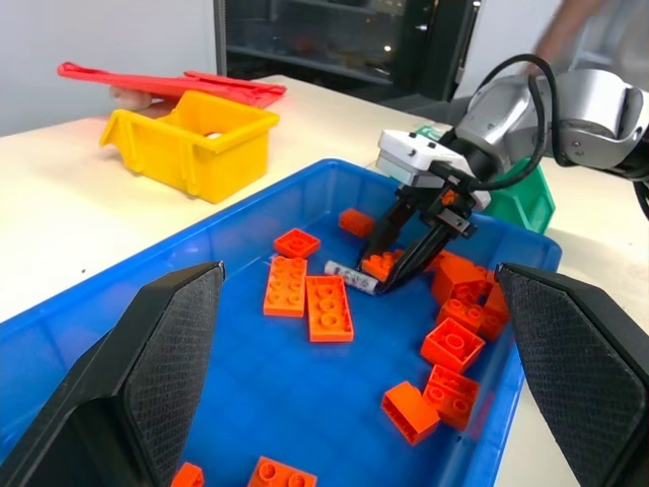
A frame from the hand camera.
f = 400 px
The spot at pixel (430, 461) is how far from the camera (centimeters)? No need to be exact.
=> 23 cm
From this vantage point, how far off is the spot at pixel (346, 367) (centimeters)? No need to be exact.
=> 27 cm
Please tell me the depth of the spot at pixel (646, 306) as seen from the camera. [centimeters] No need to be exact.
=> 38 cm
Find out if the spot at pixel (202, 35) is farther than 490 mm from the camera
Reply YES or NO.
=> YES
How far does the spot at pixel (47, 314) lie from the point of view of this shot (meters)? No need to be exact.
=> 0.21 m
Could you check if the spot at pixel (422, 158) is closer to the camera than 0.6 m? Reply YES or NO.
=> YES
